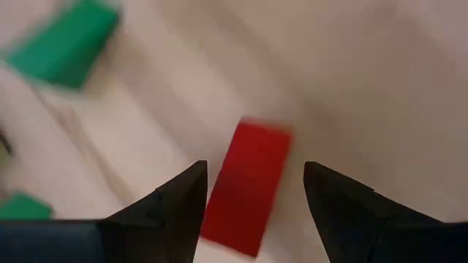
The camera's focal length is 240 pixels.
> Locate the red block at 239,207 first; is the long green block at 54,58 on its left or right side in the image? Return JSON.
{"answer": "left"}
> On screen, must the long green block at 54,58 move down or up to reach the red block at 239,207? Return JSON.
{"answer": "down"}
